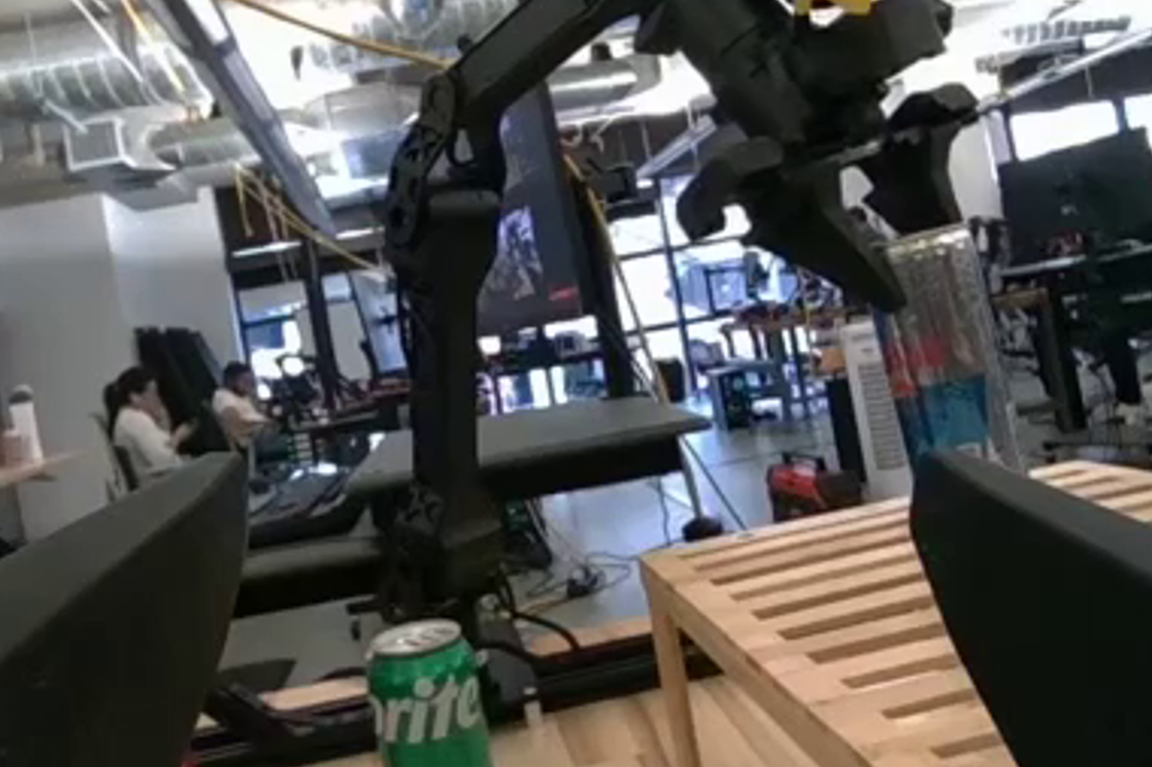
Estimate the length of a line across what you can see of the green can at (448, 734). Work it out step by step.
True span ≈ 6.3 cm
Endpoints: (380, 746), (488, 728)
Span in the image = sqrt((488 - 380)^2 + (746 - 728)^2) = 109 px
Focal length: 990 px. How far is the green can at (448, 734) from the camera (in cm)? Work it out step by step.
Depth = focal length * true span / span in the image = 990 * 6.3 / 109 = 57.2 cm
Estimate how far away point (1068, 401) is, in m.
4.61
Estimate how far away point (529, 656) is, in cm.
78.3
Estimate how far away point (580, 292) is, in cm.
123.6
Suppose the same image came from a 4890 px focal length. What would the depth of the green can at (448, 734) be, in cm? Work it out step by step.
Depth = focal length * true span / span in the image = 4890 * 6.3 / 109 = 282.6 cm
